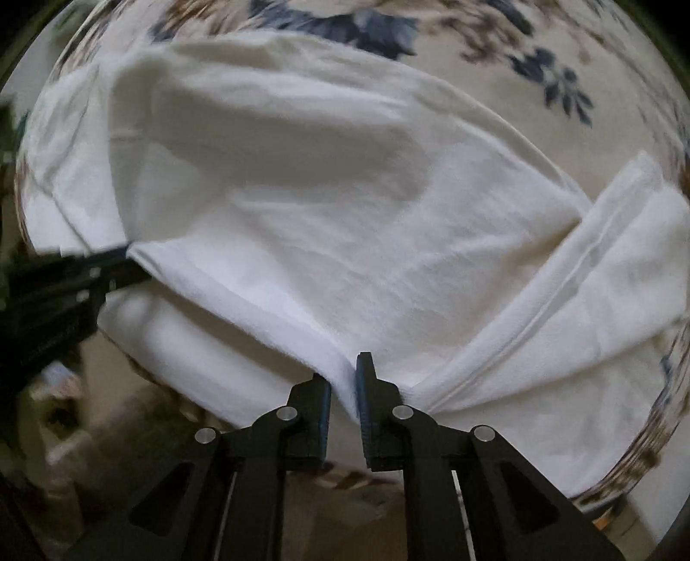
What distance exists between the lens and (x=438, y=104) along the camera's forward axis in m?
0.122

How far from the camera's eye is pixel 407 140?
131mm

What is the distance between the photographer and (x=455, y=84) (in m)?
0.118

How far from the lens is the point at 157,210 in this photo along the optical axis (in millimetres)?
170

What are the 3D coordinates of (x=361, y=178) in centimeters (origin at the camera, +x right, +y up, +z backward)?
(1.2, 6.8, -14.6)

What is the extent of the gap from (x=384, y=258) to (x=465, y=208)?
0.056m

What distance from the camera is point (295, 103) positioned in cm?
13.1

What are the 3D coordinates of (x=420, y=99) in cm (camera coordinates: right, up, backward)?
(4.8, 11.7, -12.3)

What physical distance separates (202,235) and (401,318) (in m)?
0.145

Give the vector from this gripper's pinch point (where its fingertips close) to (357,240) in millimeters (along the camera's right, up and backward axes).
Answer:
(8, 67, -22)

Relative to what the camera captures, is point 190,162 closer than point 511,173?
No

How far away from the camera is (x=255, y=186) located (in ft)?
0.527

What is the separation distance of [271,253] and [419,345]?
0.107m

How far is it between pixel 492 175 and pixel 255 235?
0.152 meters

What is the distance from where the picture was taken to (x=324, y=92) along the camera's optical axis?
0.423 feet

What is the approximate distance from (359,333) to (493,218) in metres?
0.106

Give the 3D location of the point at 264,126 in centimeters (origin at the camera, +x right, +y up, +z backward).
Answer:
(-5.0, 10.7, -14.1)

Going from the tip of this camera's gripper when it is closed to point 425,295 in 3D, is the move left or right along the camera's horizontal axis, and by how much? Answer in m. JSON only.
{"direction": "right", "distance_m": 0.048}

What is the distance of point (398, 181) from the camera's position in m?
0.142

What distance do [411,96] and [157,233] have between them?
21.0 cm

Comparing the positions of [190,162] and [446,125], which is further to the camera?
[190,162]

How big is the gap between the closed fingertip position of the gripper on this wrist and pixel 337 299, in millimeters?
44

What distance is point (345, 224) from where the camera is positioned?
0.498 ft
